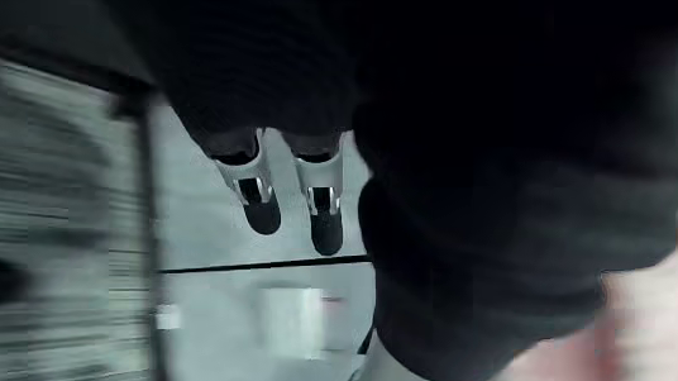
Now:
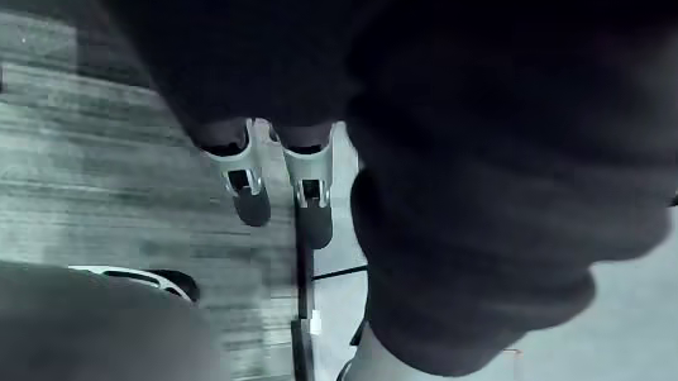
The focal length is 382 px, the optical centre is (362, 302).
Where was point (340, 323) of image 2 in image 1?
[197, 317]
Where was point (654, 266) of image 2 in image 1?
hidden
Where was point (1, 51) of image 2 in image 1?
out of view
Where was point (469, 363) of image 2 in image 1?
on the gripper
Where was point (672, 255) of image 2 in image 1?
hidden
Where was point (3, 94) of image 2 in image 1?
out of view
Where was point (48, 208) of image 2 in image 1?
out of view
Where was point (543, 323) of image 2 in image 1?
on the gripper
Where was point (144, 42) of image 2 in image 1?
on the gripper
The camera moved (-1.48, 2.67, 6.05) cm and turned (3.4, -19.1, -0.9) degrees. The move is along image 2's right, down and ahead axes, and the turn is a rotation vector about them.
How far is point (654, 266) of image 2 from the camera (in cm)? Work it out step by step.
Match in image 1: hidden, so can't triangulate
Depth by eye ≈ 24.4 cm
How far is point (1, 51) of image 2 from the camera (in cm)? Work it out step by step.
Match in image 1: out of view, so can't triangulate
Depth by eye ≈ 52.0 cm
